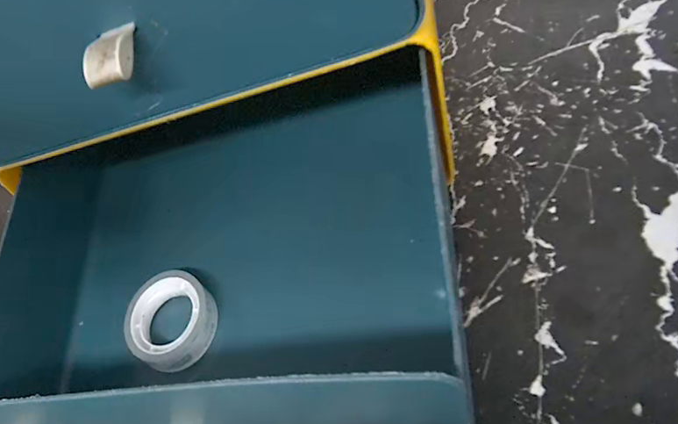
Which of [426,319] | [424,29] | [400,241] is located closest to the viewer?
[424,29]

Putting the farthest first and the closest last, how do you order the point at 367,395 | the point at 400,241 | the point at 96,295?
the point at 96,295, the point at 400,241, the point at 367,395

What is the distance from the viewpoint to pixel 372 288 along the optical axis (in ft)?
0.799

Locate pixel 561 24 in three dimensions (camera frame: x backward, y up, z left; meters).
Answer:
(-0.298, 0.074, -0.091)

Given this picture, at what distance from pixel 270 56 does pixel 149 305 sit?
0.118m

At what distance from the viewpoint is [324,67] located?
0.209 metres

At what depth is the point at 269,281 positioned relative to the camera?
10.16 inches

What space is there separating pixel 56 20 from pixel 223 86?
0.060 meters

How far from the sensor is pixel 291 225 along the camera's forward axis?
272 millimetres

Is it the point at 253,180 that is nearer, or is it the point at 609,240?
the point at 609,240

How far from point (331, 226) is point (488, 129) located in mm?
75

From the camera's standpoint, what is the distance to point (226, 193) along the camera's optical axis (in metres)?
0.294

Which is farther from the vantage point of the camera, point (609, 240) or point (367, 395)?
point (609, 240)

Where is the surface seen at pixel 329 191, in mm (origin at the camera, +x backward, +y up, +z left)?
(-277, 8, 7)

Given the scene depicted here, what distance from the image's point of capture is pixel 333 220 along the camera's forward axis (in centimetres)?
26.7

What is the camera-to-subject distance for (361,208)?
0.873 feet

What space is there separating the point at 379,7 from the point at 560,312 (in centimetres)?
11.4

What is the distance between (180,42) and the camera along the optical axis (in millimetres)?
198

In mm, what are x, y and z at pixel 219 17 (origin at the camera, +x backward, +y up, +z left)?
(-192, 57, 39)

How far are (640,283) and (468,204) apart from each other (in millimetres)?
64

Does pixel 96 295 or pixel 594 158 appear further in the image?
pixel 96 295

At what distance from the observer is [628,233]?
9.22 inches
